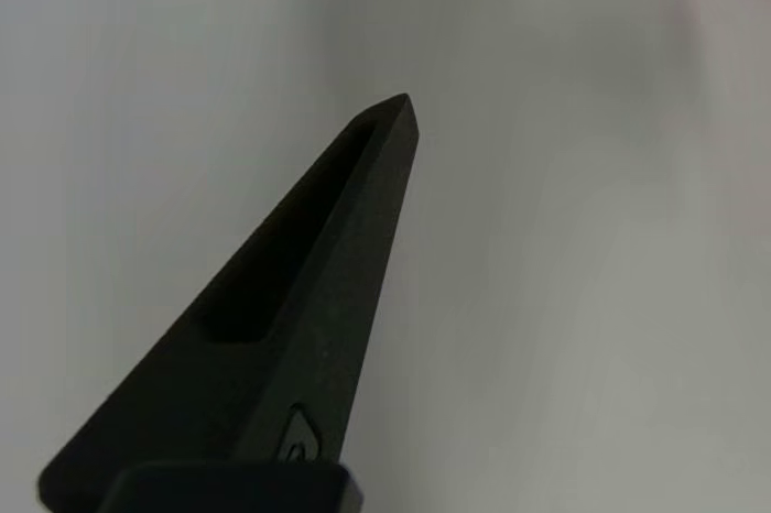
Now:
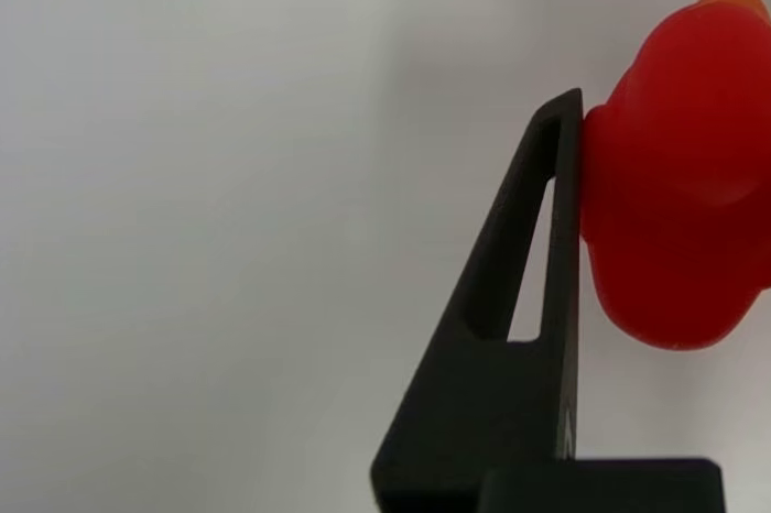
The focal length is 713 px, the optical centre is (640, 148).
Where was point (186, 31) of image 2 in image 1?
out of view
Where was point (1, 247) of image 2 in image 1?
[460, 10]
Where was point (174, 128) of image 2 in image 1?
out of view
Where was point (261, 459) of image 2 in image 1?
[646, 89]
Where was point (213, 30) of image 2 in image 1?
out of view
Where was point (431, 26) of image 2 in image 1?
out of view
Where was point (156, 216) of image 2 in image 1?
out of view
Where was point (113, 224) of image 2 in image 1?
out of view
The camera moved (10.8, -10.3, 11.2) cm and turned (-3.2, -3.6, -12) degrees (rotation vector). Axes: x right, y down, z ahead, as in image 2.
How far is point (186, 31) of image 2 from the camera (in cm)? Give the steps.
Same point in image 1: out of view, so can't triangulate
Estimated depth ~ 17.0 cm
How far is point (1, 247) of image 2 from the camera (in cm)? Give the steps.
Same point in image 1: (460, 10)
Lens distortion: too large to triangulate
Estimated depth ~ 16.1 cm
